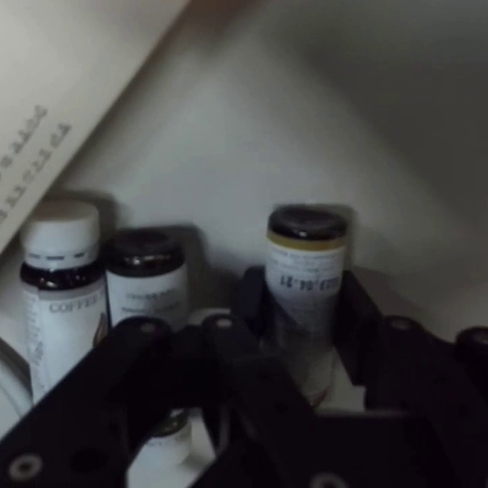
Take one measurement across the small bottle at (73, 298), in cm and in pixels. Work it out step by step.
Real size ≈ 2.1 cm
Opposite edges: (26, 303), (105, 295)
Size in the image = √((105 − 26)² + (303 − 295)²) = 79 px
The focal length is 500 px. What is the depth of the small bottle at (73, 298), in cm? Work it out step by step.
Distance = focal length × real size ÷ size in the image = 500 × 2.1 ÷ 79 = 13.3 cm
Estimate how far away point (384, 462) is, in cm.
8.4
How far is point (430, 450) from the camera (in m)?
0.087
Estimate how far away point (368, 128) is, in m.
0.154
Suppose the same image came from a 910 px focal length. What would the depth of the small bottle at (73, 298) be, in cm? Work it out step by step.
Distance = focal length × real size ÷ size in the image = 910 × 2.1 ÷ 79 = 24.2 cm
